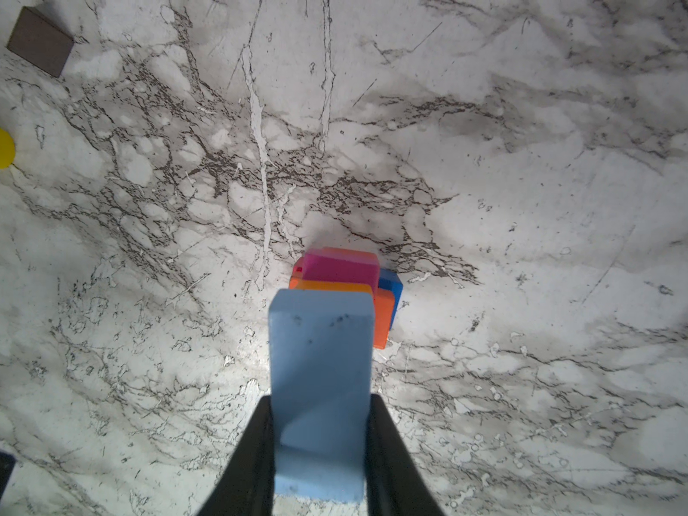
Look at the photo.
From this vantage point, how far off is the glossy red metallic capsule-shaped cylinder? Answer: not found
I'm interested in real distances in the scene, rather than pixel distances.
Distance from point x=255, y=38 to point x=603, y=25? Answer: 8.3in
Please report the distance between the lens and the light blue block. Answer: 3.2in
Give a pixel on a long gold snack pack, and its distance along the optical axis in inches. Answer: long gold snack pack not found
